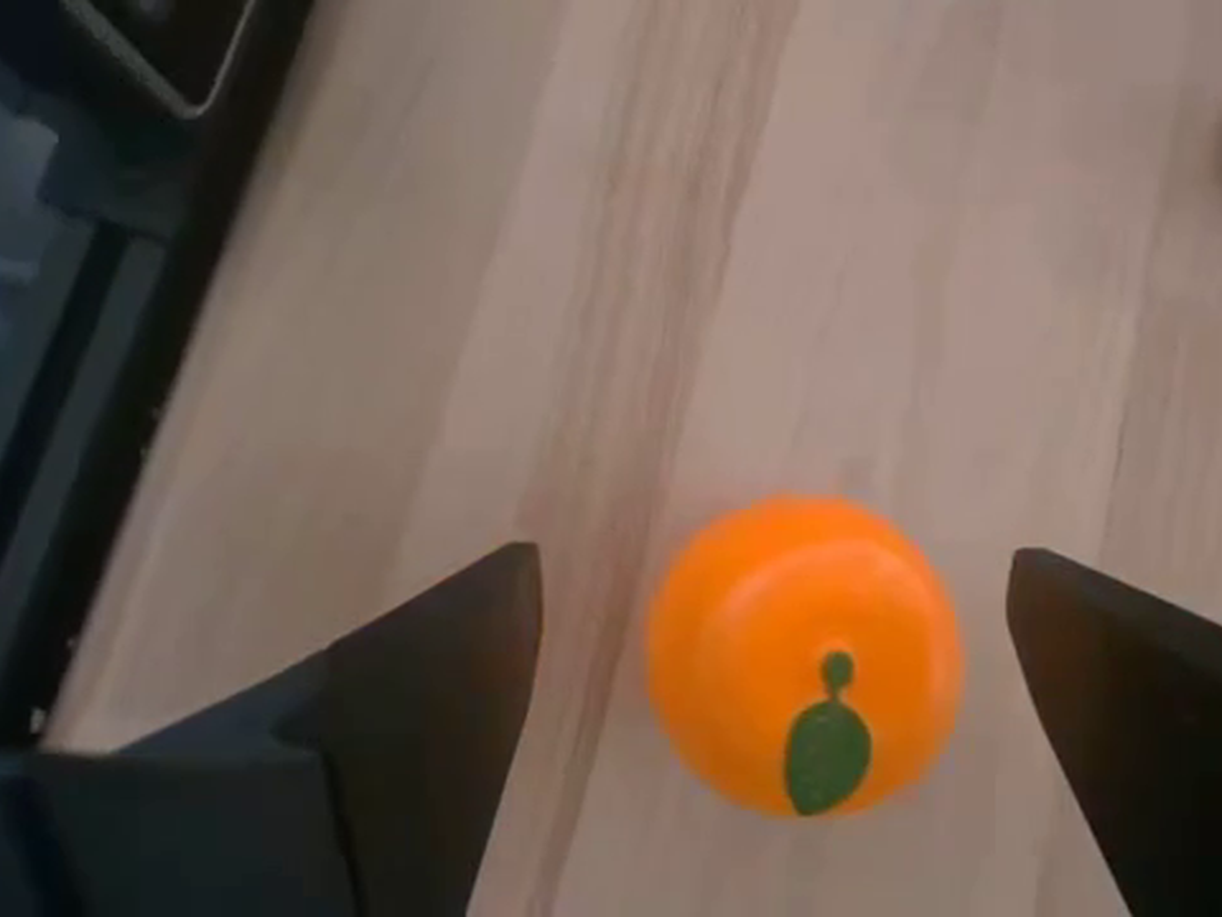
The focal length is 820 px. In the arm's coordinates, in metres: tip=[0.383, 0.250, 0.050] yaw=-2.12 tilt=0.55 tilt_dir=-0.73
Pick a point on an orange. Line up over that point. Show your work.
Orange: pixel (803, 653)
Where the gripper would land: (773, 590)
Error right in the picture ≈ 0.004 m
Error up in the picture ≈ -0.009 m
Picture right, in the arm's axes = (cos(yaw), sin(yaw)) = (cos(-2.12), sin(-2.12)) = (-0.522, -0.853)
Picture up, in the arm's axes = (-sin(yaw), cos(yaw)) = (0.853, -0.522)
Move = error right × picture right + error up × picture up = 0.004 × (-0.522, -0.853) + (-0.009) × (0.853, -0.522) = (-0.010, 0.001) m
New position = tip + move = (0.383, 0.250) + (-0.010, 0.001) = (0.373, 0.251) m
Distance to move = √((-0.010)² + 0.001²) = 0.010 m
Lined up before the move (within 0.02 m)? 0.010 < 0.02, so yes
